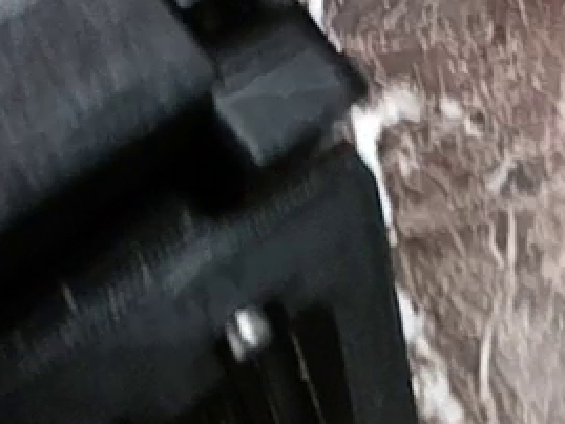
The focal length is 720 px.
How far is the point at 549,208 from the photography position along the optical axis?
15.0 centimetres

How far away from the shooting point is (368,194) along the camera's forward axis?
8.4 cm

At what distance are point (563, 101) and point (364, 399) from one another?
0.11 meters

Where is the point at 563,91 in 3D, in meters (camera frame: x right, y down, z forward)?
(0.067, -0.031, 0.165)

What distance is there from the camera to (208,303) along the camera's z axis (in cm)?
7.3

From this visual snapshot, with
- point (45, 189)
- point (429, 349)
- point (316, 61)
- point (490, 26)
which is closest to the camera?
point (45, 189)

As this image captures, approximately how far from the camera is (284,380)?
8.7 centimetres

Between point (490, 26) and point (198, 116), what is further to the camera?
point (490, 26)

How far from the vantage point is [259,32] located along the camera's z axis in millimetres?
74

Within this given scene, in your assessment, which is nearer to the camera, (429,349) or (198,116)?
(198,116)

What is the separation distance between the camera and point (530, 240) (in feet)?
0.48

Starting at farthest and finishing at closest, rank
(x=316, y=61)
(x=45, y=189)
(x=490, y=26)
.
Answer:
(x=490, y=26) > (x=316, y=61) > (x=45, y=189)

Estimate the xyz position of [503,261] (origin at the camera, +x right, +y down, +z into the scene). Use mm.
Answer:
(46, 10, 146)

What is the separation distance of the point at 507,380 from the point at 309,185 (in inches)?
3.03

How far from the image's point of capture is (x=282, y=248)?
78 mm

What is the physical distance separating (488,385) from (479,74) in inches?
3.08

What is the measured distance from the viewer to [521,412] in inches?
5.10

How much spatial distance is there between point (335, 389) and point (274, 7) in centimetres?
4.4

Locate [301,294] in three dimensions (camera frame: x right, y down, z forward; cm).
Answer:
(0.2, 0.9, 8.1)

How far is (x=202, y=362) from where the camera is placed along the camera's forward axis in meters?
0.07

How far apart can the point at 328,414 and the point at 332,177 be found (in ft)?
0.09

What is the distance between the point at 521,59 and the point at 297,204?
117 millimetres

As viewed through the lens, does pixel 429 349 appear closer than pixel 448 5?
Yes
